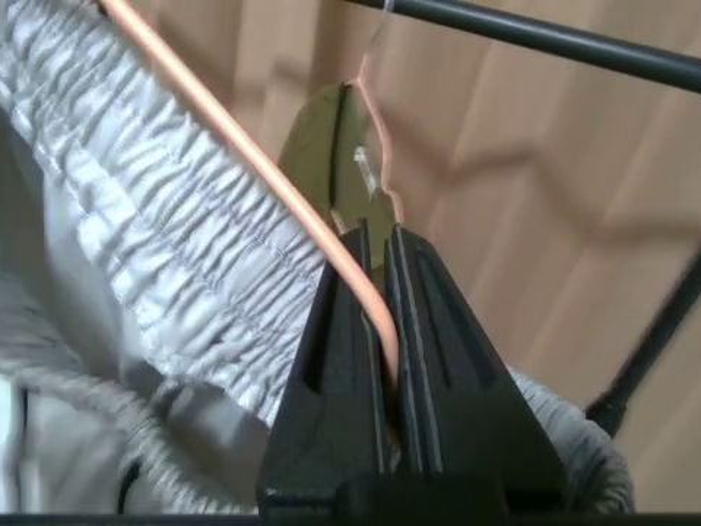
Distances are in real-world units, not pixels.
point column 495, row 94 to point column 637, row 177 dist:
185 millimeters
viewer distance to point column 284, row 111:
660 millimeters
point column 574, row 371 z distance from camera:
664 millimeters
